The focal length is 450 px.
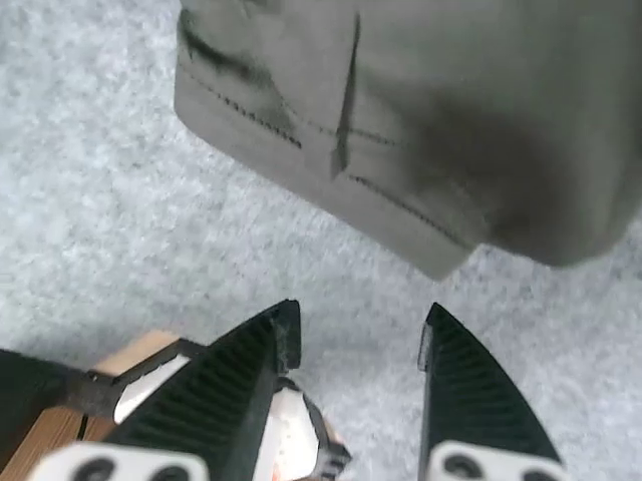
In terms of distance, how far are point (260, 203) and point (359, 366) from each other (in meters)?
0.095

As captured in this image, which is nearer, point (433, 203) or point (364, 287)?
point (433, 203)

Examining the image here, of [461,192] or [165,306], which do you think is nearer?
[461,192]

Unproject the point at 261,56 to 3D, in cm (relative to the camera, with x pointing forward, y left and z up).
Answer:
(13.3, 2.0, 5.4)

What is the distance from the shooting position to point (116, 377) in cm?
24.9

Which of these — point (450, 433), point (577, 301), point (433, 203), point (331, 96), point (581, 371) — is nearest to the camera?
point (450, 433)

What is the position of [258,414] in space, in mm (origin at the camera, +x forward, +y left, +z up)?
(101, 16, -39)

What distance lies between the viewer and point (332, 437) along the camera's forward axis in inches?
10.04

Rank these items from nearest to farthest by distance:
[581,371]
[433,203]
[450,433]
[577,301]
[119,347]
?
[450,433], [433,203], [577,301], [581,371], [119,347]

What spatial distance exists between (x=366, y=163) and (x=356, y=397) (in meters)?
0.131

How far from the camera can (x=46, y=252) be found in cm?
19.4

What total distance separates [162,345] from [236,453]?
159mm

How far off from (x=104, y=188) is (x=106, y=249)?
30 mm

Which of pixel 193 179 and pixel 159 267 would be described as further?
pixel 159 267

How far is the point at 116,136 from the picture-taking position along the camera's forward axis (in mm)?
157

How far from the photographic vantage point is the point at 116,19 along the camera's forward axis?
13.4 centimetres

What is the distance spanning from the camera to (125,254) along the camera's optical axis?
18.9 centimetres

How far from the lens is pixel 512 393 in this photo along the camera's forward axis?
0.092 metres

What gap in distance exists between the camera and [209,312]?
20.4 cm

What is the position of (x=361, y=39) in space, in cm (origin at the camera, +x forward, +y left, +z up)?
(12.2, -0.8, 5.4)

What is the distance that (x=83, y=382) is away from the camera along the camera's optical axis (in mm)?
248

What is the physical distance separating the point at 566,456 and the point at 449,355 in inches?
7.36

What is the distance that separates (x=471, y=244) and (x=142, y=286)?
0.140m
